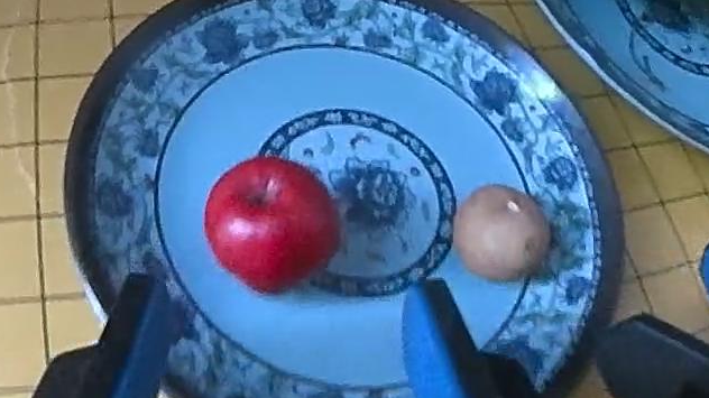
A grasp on the red apple near x=268, y=211 requires a jaw opening of about 1 inch.
